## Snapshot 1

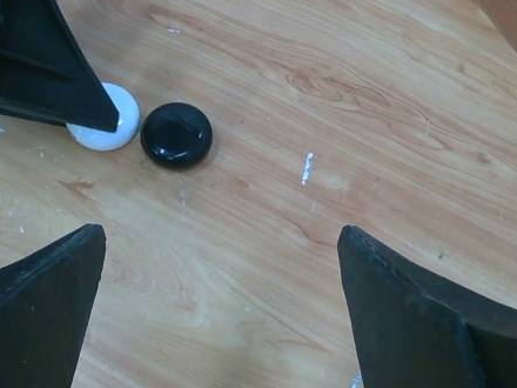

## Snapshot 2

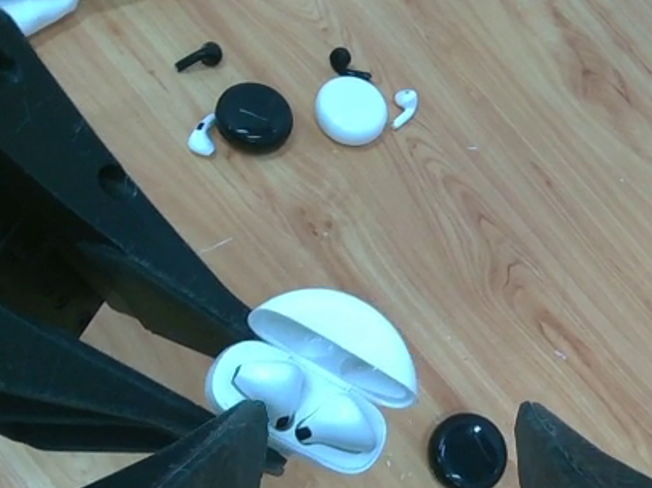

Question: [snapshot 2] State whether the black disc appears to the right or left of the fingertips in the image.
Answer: Right.

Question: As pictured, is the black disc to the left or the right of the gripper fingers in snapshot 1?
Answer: Left.

